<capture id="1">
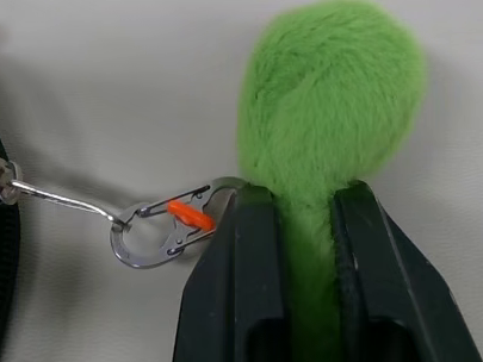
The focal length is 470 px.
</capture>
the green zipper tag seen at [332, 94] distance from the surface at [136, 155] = 5 centimeters.
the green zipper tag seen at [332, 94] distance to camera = 9 centimeters.
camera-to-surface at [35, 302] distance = 10 centimeters.
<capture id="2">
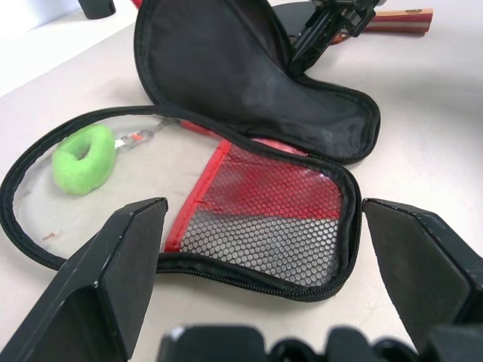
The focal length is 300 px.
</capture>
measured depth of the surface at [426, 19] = 38 centimeters.
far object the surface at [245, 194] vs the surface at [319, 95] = The surface at [319, 95].
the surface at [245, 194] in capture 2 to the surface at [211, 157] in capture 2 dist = 5 centimeters.
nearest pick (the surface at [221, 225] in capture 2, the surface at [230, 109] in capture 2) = The surface at [221, 225] in capture 2.
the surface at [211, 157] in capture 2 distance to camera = 25 centimeters.
